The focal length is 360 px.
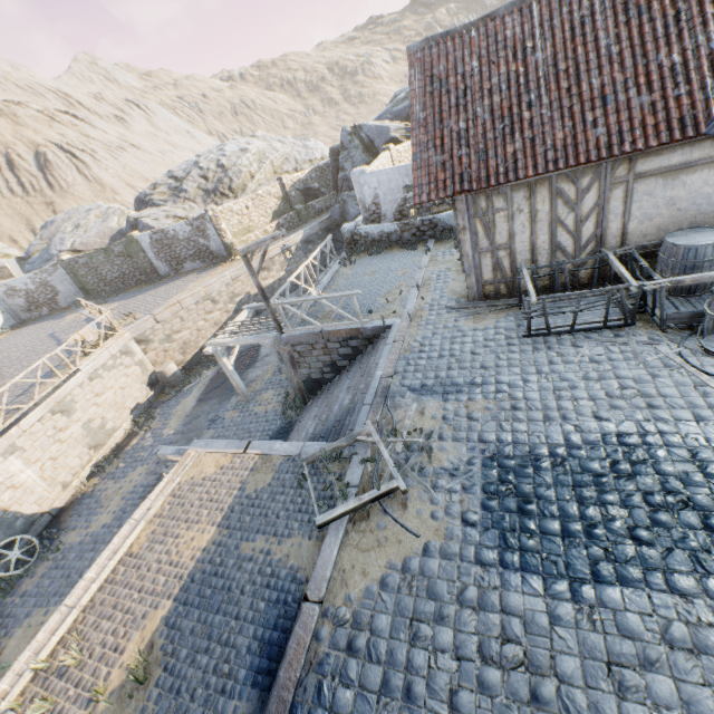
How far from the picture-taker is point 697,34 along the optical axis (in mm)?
6652

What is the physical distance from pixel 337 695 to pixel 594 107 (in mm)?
10603

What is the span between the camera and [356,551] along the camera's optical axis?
17.1 feet

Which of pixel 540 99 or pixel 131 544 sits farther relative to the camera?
pixel 540 99

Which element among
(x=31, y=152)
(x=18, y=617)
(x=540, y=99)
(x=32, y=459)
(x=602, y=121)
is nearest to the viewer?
(x=602, y=121)

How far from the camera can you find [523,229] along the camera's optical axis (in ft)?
27.3

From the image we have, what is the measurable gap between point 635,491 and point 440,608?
300 cm

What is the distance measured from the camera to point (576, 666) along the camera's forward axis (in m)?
3.59

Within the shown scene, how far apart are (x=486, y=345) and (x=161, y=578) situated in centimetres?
767

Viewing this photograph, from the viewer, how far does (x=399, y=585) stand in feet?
15.3

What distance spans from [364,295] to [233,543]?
8.71m

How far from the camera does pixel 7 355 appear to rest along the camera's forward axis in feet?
67.2

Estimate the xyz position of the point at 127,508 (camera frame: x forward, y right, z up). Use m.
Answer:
(12.17, -7.82, -5.15)

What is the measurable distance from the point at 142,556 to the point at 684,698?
744 cm

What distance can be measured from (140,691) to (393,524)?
152 inches

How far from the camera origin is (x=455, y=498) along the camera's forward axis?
17.8ft

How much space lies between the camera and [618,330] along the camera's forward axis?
7.29 meters

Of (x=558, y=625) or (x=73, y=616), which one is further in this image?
(x=73, y=616)

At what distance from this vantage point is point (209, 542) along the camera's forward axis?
6121 millimetres

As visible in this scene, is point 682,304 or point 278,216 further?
point 278,216

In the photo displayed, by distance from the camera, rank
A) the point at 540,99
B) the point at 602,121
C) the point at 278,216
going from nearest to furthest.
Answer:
the point at 602,121
the point at 540,99
the point at 278,216

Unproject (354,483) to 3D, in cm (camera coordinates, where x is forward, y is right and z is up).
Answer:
(611, -5, -217)

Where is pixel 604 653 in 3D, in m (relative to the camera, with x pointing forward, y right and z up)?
(3.61, 2.50, -2.99)
